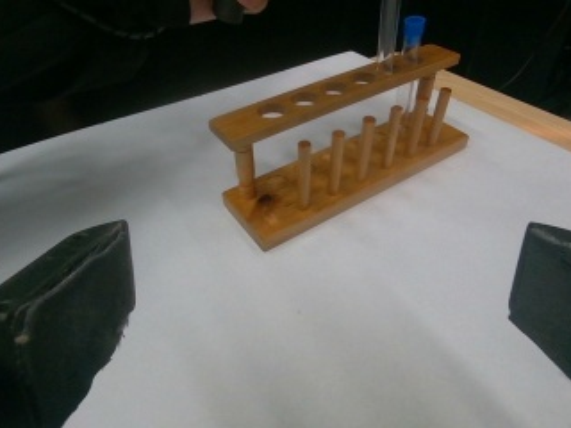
Determine the distance from the point at (x=557, y=152) to the point at (x=147, y=391). Use centimetres. Leave out the unit.
Answer: 41
Say the depth of the point at (x=147, y=391). Use centimetres. Leave out the unit.
Answer: 22
For the point at (x=284, y=329) and the point at (x=557, y=152), which is farther from the camera?
Answer: point at (x=557, y=152)
Give me the depth of the point at (x=234, y=104). Use centimetres. Leave out the unit.
Answer: 48
How far do you reckon the point at (x=234, y=104) is from the point at (x=259, y=291), in centimetres? Leave out the unit.
Answer: 29
